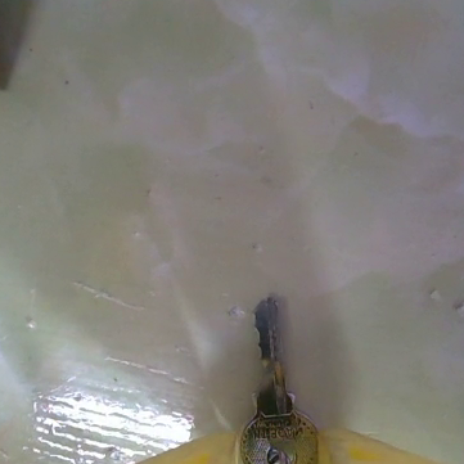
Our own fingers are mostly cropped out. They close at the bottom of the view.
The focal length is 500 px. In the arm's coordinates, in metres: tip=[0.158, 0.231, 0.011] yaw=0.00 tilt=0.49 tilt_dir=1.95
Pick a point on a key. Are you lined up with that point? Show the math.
Key: at (279, 428)
Spot straight below the gripper: (279, 454)
Gap right in the image ≈ 0.000 m
Gap up in the image ≈ 0.004 m
Image right, in the arm's axes = (cos(yaw), sin(yaw)) = (cos(0.00), sin(0.00)) = (1.000, 0.000)
Image up, in the arm's axes = (-sin(yaw), cos(yaw)) = (0.000, 1.000)
Move = gap right · image right + gap up · image up = 0.000 · (1.000, 0.000) + 0.004 · (0.000, 1.000) = (0.000, 0.004) m
Target = tip + move = (0.158, 0.231) + (0.000, 0.004) = (0.158, 0.235) m
Length of the move = √(0.000² + 0.004²) = 0.004 m
Lined up (within 0.02 m)? 0.004 < 0.02, so yes
